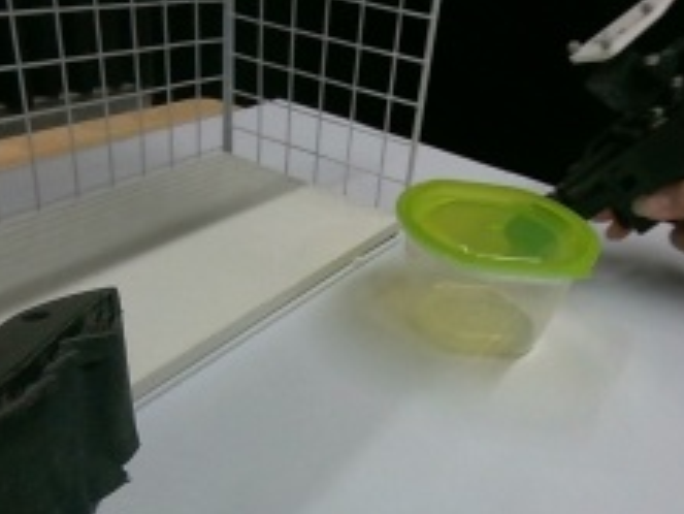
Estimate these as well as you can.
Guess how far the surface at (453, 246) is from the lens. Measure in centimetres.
31.8 centimetres
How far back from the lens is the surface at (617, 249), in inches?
18.4 inches
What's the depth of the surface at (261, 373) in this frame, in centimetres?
31.1 centimetres
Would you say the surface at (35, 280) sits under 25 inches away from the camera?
yep
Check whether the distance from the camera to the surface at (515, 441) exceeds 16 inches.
nope
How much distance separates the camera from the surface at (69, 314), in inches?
3.4 inches
